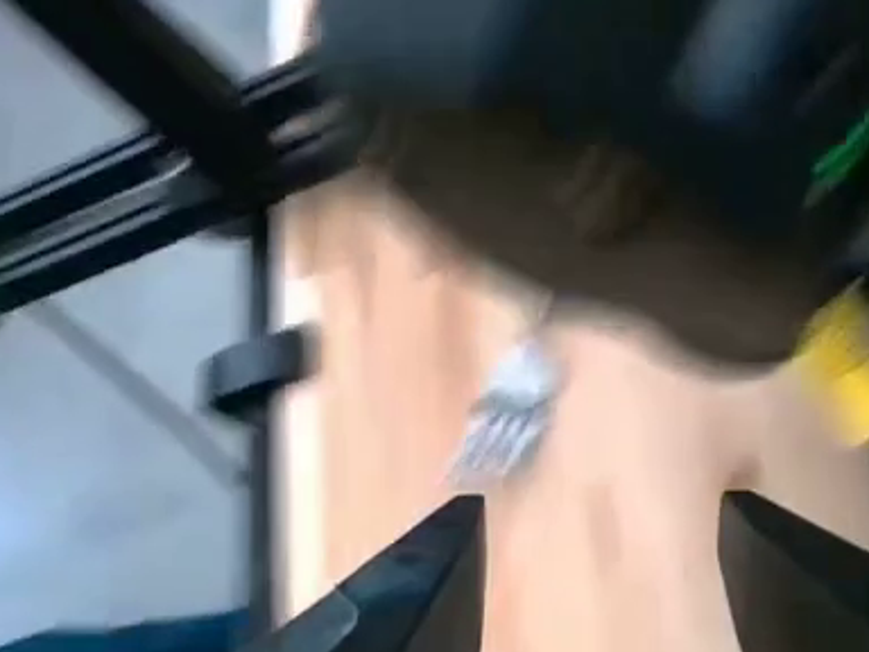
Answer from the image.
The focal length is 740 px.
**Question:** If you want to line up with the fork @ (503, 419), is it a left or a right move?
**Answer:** Left.

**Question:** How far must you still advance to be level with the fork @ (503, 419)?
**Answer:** 16.4 centimetres.

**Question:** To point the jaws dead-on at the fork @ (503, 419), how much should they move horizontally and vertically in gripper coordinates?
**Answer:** Left by 2.3 centimetres, down by 4.7 centimetres.

